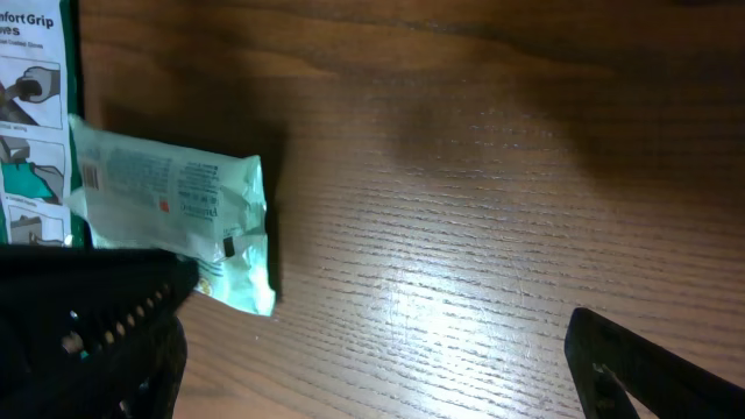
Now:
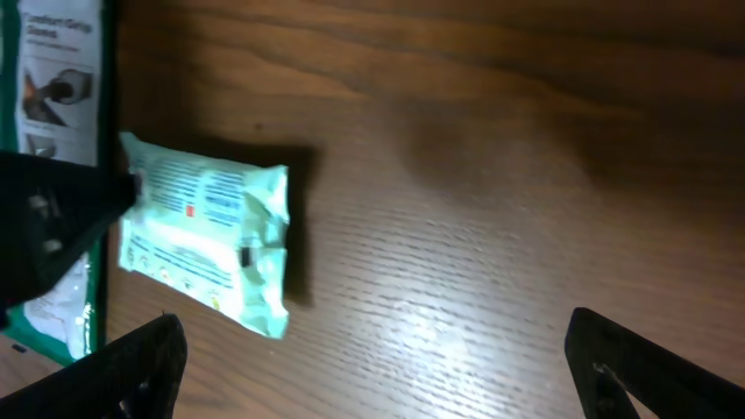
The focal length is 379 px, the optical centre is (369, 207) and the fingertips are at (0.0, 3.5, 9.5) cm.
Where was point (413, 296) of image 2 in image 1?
[391, 273]
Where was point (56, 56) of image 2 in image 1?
[20, 54]
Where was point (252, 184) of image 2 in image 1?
[227, 177]
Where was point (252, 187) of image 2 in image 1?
[227, 181]
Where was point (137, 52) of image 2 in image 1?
[100, 45]
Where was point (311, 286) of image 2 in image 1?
[288, 270]
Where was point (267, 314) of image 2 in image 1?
[255, 294]
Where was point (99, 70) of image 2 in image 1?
[65, 65]
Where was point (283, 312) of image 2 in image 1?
[270, 292]
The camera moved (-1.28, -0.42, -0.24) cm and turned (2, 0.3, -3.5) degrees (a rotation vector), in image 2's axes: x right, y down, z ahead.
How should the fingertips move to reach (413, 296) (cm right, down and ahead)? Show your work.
In image 1: (391, 273)
Lens distortion: small
Without the rotation = (391, 273) rotated by (-2, -0.3, 3.5) degrees = (385, 288)
Shift in x = 385 - 413 = -28 px
Pixels from centre = 385 - 369 = 16 px
Depth = (focal length · move right - pixels from centre · move ahead) / shift = (379 · (-1.28) - 16 · (-0.24)) / (-28) = (-485.12 - (-3.84)) / (-28) = -481.28 / (-28) = 17.2 cm
Right of the camera = (x - centre x) · depth / focal length = (413 - 369) · 17.2 / 379 = 2.0 cm
Down from the camera = (y - centre y) · depth / focal length = (296 - 207) · 17.2 / 379 = 4.0 cm
From the fingertips = (right, down, depth) - fingertips = (2.0, 4.0, 17.2) - (0.0, 3.5, 9.5) = (2.0, 0.5, 7.7) cm
If I closed now, would that point be between the fingertips? no
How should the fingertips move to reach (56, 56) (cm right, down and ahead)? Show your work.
In image 1: (20, 54)
Lens distortion: small
Without the rotation = (20, 54) rotated by (-2, -0.3, 3.5) degrees = (31, 48)
Shift in x = 31 - 56 = -25 px
Pixels from centre = 31 - 369 = -338 px
Depth = (focal length · move right - pixels from centre · move ahead) / shift = (379 · (-1.28) - (-338) · (-0.24)) / (-25) = (-485.12 - 81.12) / (-25) = -566.24 / (-25) = 22.6 cm
Right of the camera ≈ -18.9 cm
Down from the camera ≈ -9.2 cm
From the fingertips = (right, down, depth) - fingertips = (-18.9, -9.2, 22.6) - (0.0, 3.5, 9.5) = (-18.9, -12.7, 13.1) cm
If I closed now, would that point be between the fingertips? no
